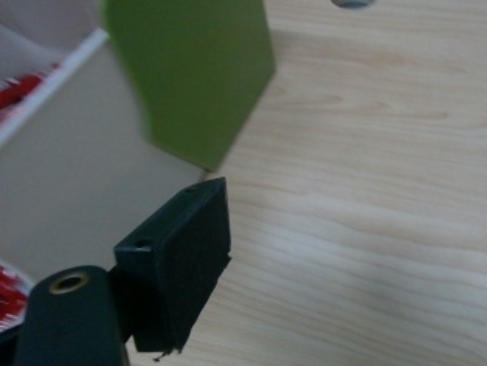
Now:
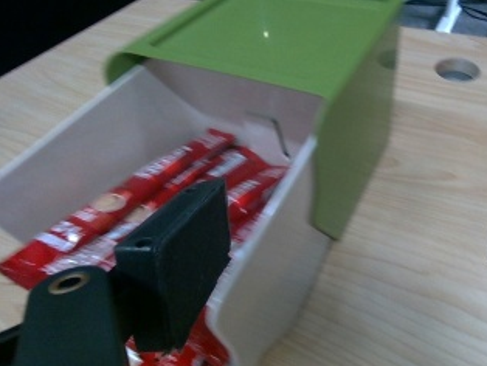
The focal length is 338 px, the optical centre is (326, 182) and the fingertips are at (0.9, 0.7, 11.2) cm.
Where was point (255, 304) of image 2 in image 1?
[57, 221]
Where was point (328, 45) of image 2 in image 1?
out of view
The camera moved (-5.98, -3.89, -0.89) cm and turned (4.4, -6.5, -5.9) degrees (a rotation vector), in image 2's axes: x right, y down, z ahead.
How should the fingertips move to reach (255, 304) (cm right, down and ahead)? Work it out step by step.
In image 1: (57, 221)
Lens distortion: small
With the camera's turn undone = (57, 221) rotated by (-4.4, 6.5, 5.9) degrees = (109, 219)
Parallax in x = 109 - 255 = -146 px
Pixels from centre = 109 - 326 = -217 px
Depth = (focal length * move right - pixels from centre * move ahead) / parallax = (338 * (-5.98) - (-217) * (-0.89)) / (-146) = (-2021.24 - 193.13) / (-146) = -2214.37 / (-146) = 15.2 cm
Right of the camera = (x - centre x) * depth / focal length = (255 - 326) * 15.2 / 338 = -3.2 cm
Down from the camera = (y - centre y) * depth / focal length = (304 - 182) * 15.2 / 338 = 5.5 cm
From the fingertips = (right, down, depth) - fingertips = (-3.2, 5.5, 15.2) - (0.9, 0.7, 11.2) = (-4.1, 4.8, 4.0) cm
Between the fingers? no
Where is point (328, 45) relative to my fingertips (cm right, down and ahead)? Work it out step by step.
In image 1: out of view, so can't triangulate
Depth by eye: about 19.1 cm
Right of the camera = (x - centre x) * depth / focal length = (328 - 326) * 19.1 / 338 = 0.1 cm
Down from the camera = (y - centre y) * depth / focal length = (45 - 182) * 19.1 / 338 = -7.7 cm
From the fingertips = (right, down, depth) - fingertips = (0.1, -7.7, 19.1) - (0.9, 0.7, 11.2) = (-0.8, -8.4, 7.9) cm
Between the fingers? no
